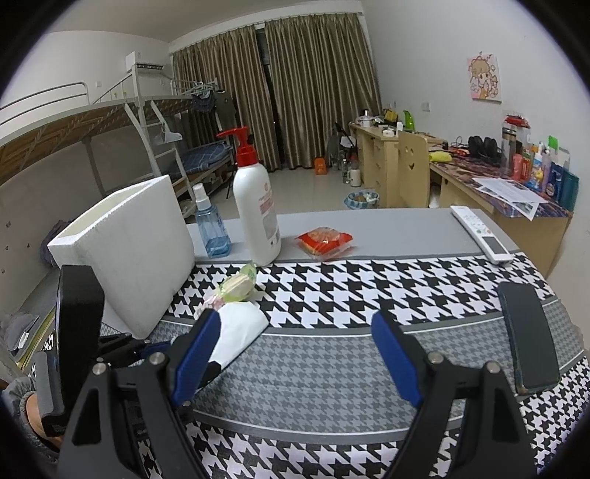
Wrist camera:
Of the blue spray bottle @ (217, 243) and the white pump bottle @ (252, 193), the white pump bottle is taller.
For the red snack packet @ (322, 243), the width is 2.8 in.
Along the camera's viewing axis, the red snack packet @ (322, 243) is 12.9 in out.
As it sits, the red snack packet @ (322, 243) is 1.1 in tall.
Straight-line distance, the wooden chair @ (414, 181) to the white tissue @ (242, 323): 40.8 in.
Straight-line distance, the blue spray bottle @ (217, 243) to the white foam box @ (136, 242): 6.0 in.
